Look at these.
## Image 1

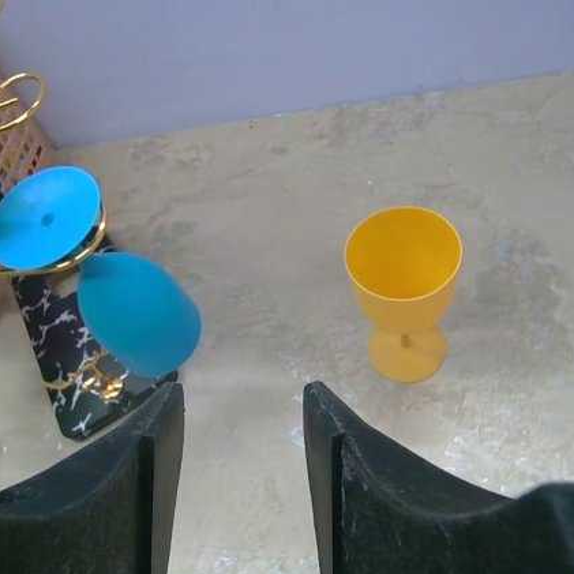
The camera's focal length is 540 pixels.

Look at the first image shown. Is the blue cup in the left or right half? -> left
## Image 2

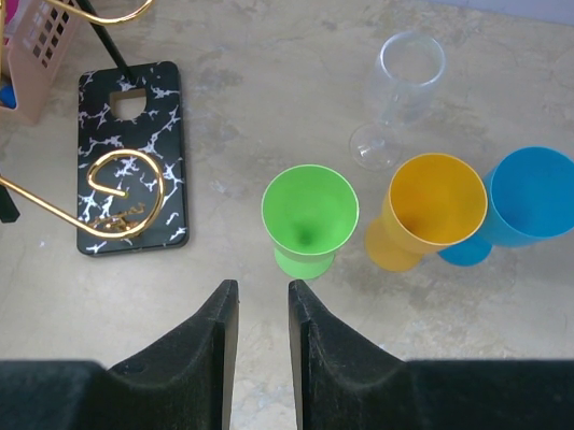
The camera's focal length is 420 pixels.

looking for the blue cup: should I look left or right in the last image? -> right
